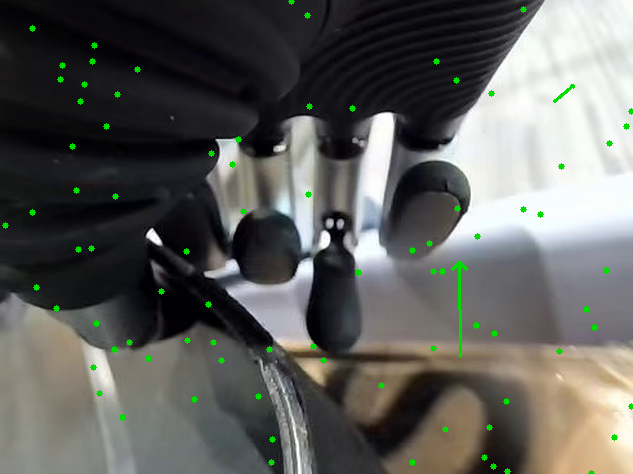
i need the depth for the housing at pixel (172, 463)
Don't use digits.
five inches
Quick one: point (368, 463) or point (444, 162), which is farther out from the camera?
point (444, 162)
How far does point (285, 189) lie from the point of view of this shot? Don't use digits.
five inches
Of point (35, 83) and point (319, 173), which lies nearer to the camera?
point (35, 83)
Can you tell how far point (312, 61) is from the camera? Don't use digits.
three inches
